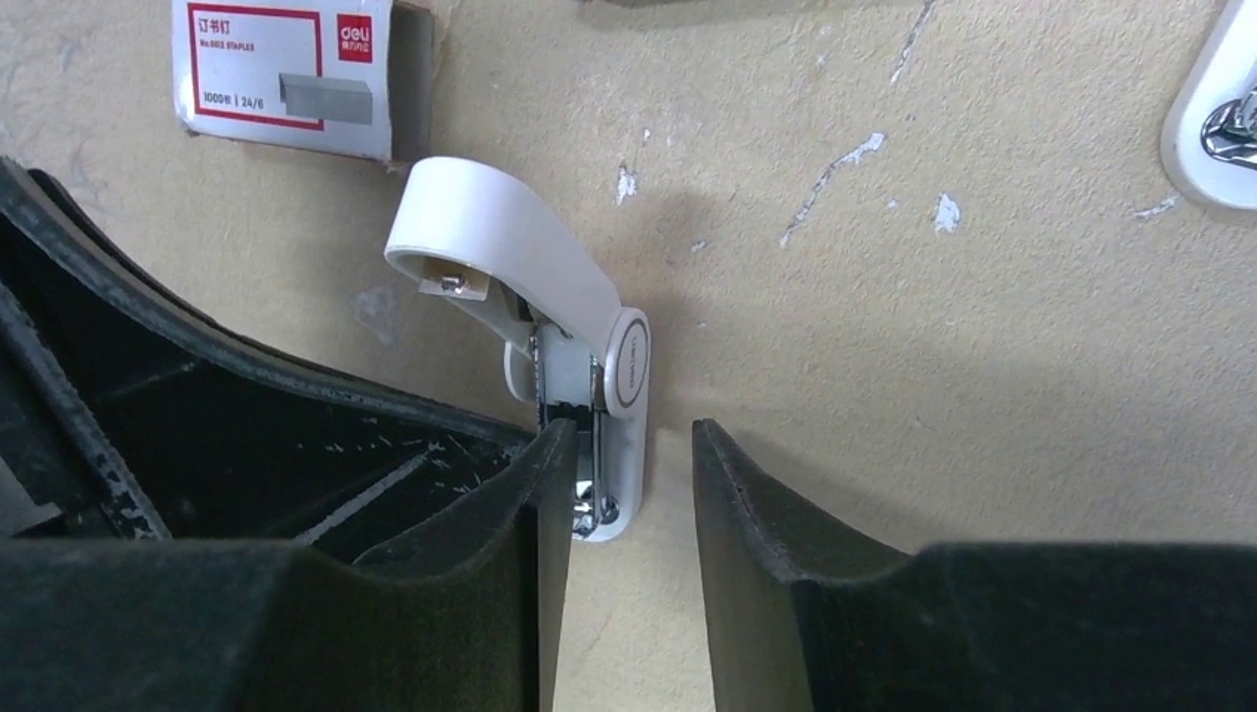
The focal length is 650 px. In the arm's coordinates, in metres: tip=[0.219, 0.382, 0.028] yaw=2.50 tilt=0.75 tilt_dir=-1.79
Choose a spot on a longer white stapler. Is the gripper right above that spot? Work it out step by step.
Longer white stapler: at (486, 251)
Spot straight below the gripper: (644, 423)
Offset right in the picture: about -0.004 m
Offset up in the picture: about 0.043 m
Picture right, in the arm's axes = (cos(yaw), sin(yaw)) = (cos(2.50), sin(2.50)) = (-0.801, 0.598)
Picture up, in the arm's axes = (-sin(yaw), cos(yaw)) = (-0.598, -0.801)
Move = offset right * picture right + offset up * picture up = -0.004 * (-0.801, 0.598) + 0.043 * (-0.598, -0.801) = (-0.023, -0.037) m
Goal = tip + move = (0.219, 0.382) + (-0.023, -0.037) = (0.196, 0.345) m
Distance to move = sqrt((-0.023)^2 + (-0.037)^2) = 0.044 m
Lined up (within 0.02 m)? 0.044 >= 0.02, so no
